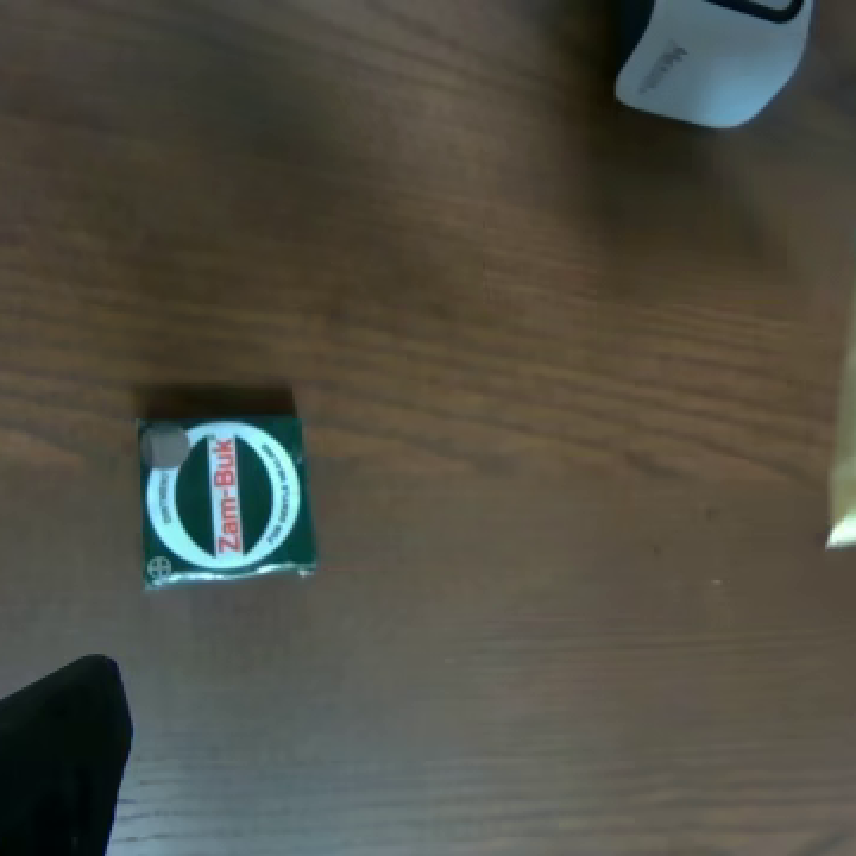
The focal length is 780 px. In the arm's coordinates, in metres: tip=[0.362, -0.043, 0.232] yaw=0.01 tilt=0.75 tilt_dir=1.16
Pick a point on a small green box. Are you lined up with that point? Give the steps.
Small green box: at (222, 464)
Going straight down, the gripper lands at: (273, 624)
Error right in the picture ≈ -0.025 m
Error up in the picture ≈ 0.060 m
Picture right, in the arm's axes = (cos(yaw), sin(yaw)) = (cos(0.01), sin(0.01)) = (1.000, 0.010)
Picture up, in the arm's axes = (-sin(yaw), cos(yaw)) = (-0.010, 1.000)
Move = error right × picture right + error up × picture up = -0.025 × (1.000, 0.010) + 0.060 × (-0.010, 1.000) = (-0.026, 0.060) m
Target = tip + move = (0.362, -0.043) + (-0.026, 0.060) = (0.336, 0.017) m
Length of the move = √((-0.026)² + 0.060²) = 0.065 m
Lined up (within 0.02 m)? 0.065 ≥ 0.02, so no
